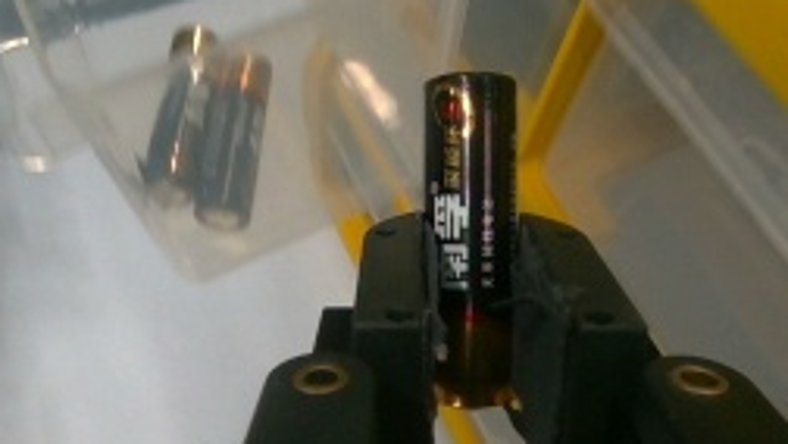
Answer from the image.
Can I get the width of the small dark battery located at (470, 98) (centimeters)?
~1.1 cm
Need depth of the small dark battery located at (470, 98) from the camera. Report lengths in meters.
~0.089 m
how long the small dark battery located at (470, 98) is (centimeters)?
~4.4 cm
